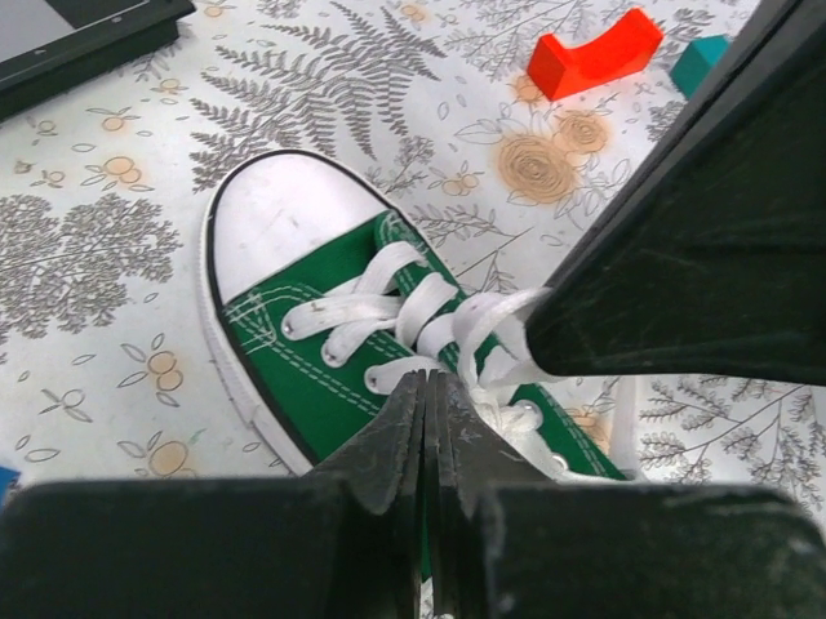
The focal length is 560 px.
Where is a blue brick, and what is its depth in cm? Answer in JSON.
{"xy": [702, 52], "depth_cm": 31.6}
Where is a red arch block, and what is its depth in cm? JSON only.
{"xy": [565, 71], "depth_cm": 29.4}
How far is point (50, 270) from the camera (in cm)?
21.8
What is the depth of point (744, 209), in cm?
8.1
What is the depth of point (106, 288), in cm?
21.9
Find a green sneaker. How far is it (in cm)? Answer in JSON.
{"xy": [337, 310], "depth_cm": 17.5}
